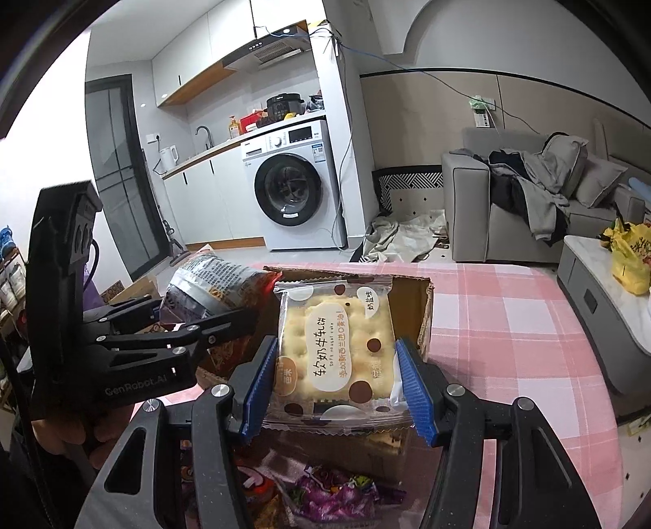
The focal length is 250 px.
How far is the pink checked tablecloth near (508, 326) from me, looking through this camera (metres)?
Looks like 0.34 meters.
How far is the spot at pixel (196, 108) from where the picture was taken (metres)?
2.35 meters or so.
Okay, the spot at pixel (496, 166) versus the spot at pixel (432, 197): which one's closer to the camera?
Looks like the spot at pixel (496, 166).
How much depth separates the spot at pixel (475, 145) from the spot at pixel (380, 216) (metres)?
I'd say 0.70 meters.
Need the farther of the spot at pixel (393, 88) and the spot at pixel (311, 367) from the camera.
It's the spot at pixel (393, 88).
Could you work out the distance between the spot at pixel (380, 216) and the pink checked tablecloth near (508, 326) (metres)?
My estimate is 2.20 meters.
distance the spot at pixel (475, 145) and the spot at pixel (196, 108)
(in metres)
They're about 3.35 meters apart.
